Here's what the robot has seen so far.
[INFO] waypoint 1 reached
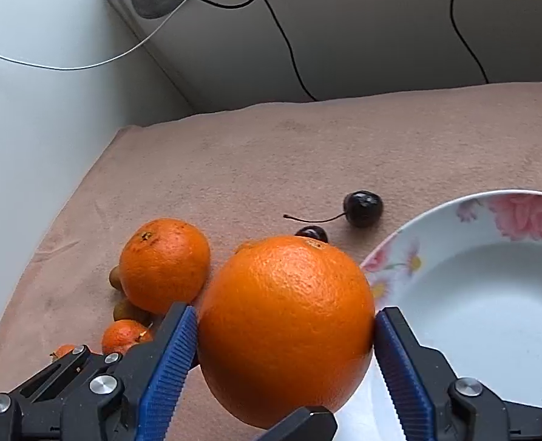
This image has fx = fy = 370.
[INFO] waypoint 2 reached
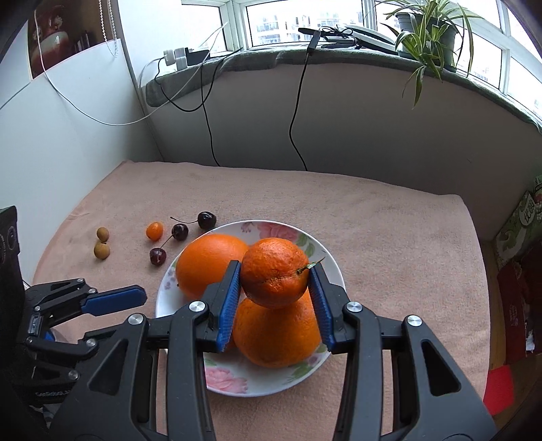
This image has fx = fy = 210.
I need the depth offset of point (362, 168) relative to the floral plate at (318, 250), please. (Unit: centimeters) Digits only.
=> 23.0
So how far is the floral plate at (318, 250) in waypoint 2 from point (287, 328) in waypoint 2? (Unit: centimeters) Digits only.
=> 9.8
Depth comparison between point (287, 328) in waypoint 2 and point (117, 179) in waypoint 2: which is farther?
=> point (117, 179) in waypoint 2
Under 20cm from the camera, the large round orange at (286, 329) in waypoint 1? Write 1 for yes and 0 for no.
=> 1
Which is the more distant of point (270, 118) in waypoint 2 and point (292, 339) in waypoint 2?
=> point (270, 118) in waypoint 2
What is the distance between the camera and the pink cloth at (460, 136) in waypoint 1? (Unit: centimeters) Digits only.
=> 24.8
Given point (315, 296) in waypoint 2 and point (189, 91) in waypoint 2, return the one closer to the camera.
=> point (315, 296) in waypoint 2
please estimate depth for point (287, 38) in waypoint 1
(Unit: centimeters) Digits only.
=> 45.6
